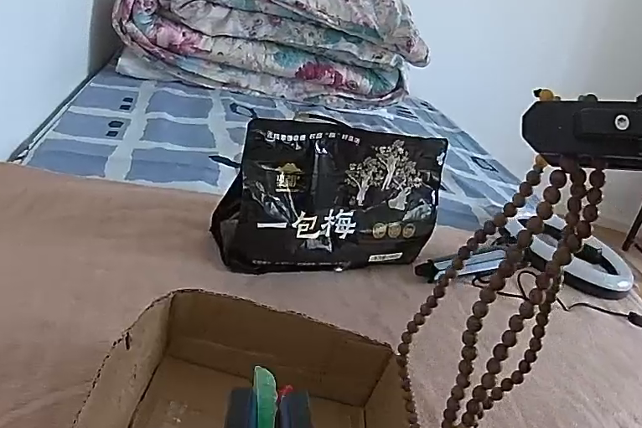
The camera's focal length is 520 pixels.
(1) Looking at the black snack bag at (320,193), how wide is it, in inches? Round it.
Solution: 6 inches or so.
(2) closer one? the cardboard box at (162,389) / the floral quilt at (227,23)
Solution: the cardboard box
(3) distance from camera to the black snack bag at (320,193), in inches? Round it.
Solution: I'd say 19 inches.
